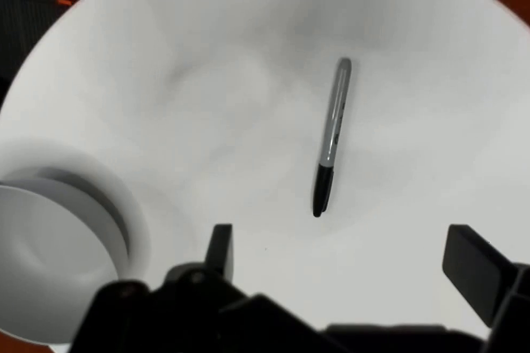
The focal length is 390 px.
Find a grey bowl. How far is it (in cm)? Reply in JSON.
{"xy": [25, 257], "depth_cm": 41.1}
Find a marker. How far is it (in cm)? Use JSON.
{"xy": [333, 129], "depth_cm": 32.6}
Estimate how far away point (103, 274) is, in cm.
41.4
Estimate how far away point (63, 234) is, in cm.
40.4
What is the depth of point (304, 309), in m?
0.421
